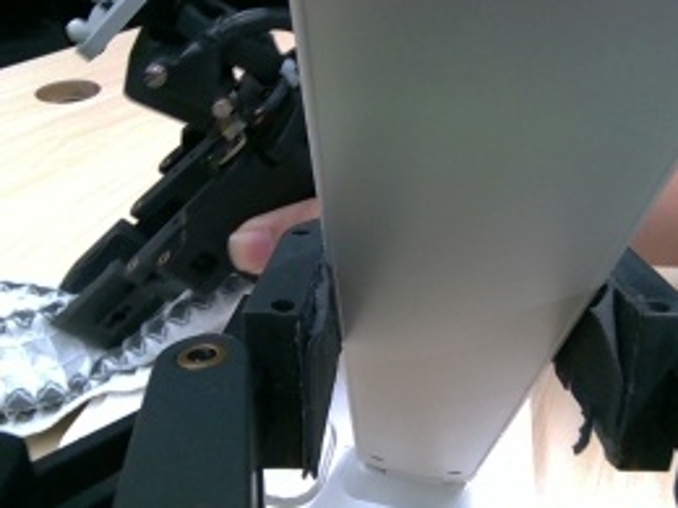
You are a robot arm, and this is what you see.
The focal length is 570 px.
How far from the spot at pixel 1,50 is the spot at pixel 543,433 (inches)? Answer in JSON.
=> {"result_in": 90.0}
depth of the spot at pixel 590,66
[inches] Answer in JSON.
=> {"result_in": 2.0}
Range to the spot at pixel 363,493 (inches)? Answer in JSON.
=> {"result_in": 7.8}
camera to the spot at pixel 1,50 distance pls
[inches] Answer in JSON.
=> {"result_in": 79.1}
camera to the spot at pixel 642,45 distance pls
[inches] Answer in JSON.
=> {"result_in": 1.9}
